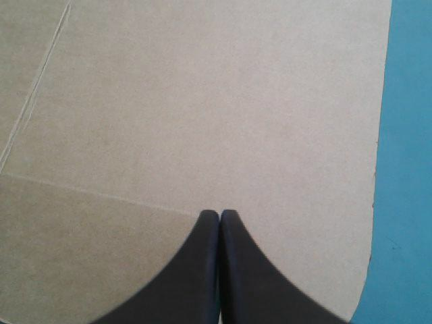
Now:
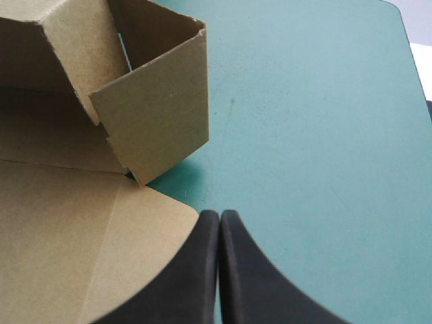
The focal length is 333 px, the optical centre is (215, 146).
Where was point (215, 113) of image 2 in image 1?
out of view
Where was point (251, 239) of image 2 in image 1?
on the gripper
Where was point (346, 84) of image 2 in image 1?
out of view
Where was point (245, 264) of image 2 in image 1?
on the gripper
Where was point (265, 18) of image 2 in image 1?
out of view
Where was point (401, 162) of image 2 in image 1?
out of view
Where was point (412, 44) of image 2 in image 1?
out of view
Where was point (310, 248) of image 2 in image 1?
[409, 163]
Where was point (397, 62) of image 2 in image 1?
out of view
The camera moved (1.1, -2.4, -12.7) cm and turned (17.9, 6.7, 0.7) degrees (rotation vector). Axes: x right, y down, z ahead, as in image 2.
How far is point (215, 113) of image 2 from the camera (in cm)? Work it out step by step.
In image 1: out of view, so can't triangulate
Estimated depth ~ 48.7 cm
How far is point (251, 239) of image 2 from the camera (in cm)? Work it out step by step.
In image 1: it moves with the camera, so can't triangulate
Estimated depth ~ 9.7 cm
